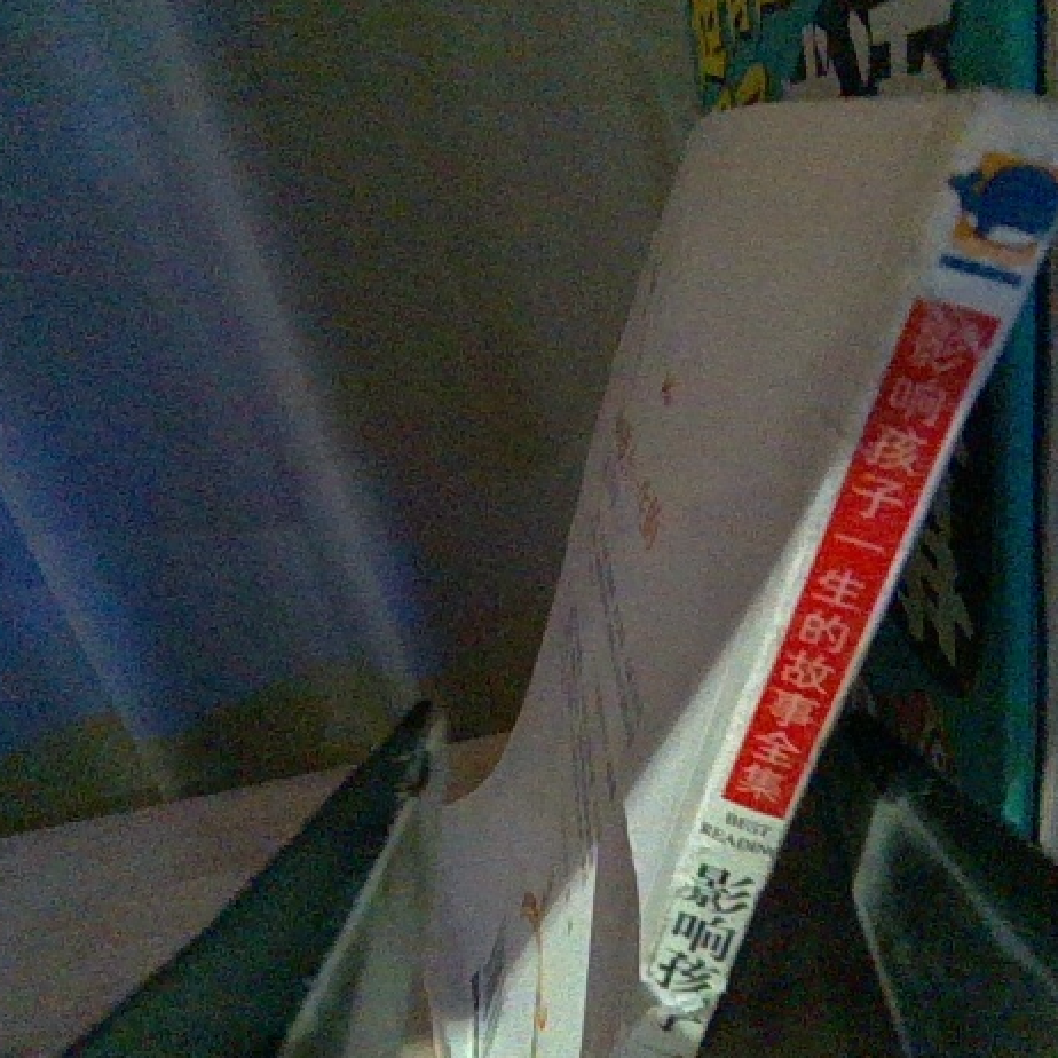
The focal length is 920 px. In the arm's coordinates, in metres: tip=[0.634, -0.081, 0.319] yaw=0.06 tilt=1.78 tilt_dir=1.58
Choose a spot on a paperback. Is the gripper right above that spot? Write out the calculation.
Paperback: pixel (736, 626)
Going straight down, the gripper lands at: (631, 738)
Gap right in the image: about 0.012 m
Gap up in the image: about -0.017 m, ignoring height (the point only appears above the landing spot because of the viewpoint)
Image right, in the arm's axes = (cos(yaw), sin(yaw)) = (cos(0.06), sin(0.06)) = (0.998, 0.060)
Image up, in the arm's axes = (-sin(yaw), cos(yaw)) = (-0.060, 0.998)
Move = gap right * image right + gap up * image up = 0.012 * (0.998, 0.060) + (-0.017) * (-0.060, 0.998) = (0.013, -0.016) m
Goal = tip + move = (0.634, -0.081) + (0.013, -0.016) = (0.647, -0.097) m
Distance to move = sqrt(0.013^2 + (-0.016)^2) = 0.021 m
Lined up (within 0.02 m)? 0.021 >= 0.02, so no
